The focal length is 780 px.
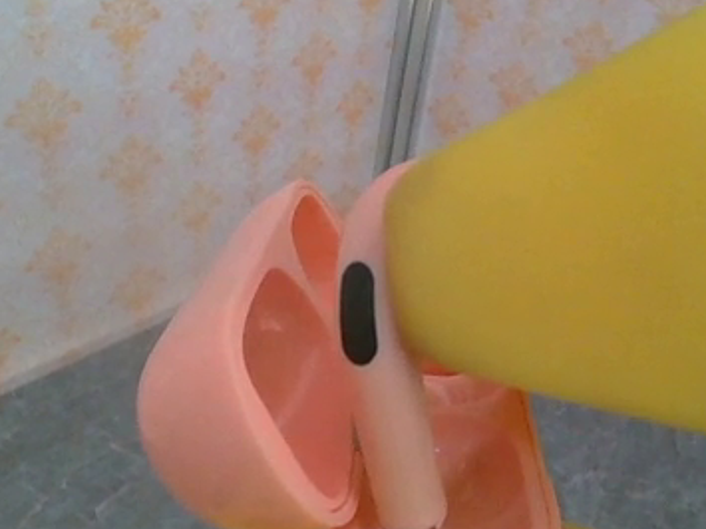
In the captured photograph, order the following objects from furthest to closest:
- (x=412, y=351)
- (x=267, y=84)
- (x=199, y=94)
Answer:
1. (x=267, y=84)
2. (x=199, y=94)
3. (x=412, y=351)

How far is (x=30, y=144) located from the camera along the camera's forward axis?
0.609 metres

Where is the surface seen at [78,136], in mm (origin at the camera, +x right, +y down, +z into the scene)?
(-212, -100, 634)

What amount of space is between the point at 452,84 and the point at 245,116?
249 millimetres

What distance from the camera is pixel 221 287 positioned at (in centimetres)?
6.7

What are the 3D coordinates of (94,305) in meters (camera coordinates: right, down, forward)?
(-0.229, 0.037, 0.720)

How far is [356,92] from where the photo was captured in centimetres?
86.9

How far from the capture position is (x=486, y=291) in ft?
0.190

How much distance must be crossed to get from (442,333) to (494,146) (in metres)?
0.015

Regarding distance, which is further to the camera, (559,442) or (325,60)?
(325,60)

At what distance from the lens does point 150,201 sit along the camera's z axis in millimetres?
719

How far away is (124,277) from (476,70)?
1.390 feet

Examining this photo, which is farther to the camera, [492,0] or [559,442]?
[492,0]

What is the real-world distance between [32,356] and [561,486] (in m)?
0.465

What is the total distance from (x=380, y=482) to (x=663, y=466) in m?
0.685

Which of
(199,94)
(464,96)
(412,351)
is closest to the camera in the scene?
(412,351)

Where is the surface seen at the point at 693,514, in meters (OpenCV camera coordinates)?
(0.288, 0.211, 0.631)

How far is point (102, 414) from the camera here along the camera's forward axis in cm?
65.7

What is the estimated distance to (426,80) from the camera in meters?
0.889

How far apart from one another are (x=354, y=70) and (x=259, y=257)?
0.801 meters

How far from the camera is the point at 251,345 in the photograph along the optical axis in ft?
0.239

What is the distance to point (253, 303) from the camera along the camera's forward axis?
0.238 ft

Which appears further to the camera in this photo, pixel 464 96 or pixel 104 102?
pixel 464 96
